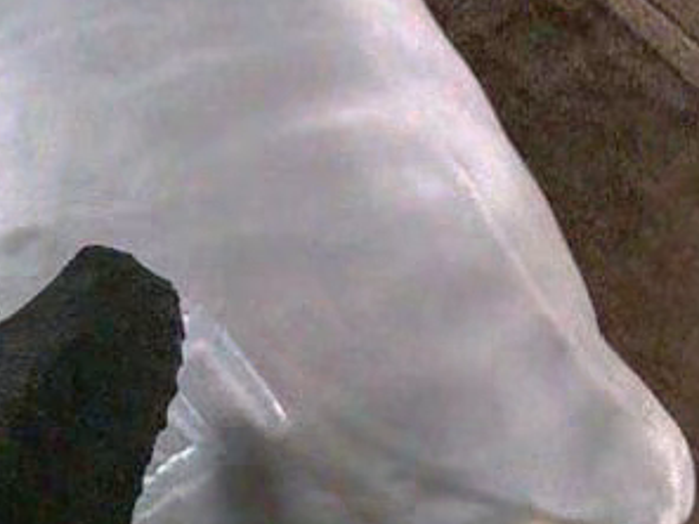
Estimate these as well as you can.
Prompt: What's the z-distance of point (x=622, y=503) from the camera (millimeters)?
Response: Maybe 151 mm.

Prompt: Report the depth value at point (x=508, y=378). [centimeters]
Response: About 15.1 cm from the camera.

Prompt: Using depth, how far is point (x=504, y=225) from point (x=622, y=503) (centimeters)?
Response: About 4.9 cm apart.

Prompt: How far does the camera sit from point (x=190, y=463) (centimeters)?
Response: 16.3 cm from the camera.

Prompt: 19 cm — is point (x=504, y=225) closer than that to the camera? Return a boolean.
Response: True

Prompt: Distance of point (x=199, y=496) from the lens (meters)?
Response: It's about 0.167 m away.

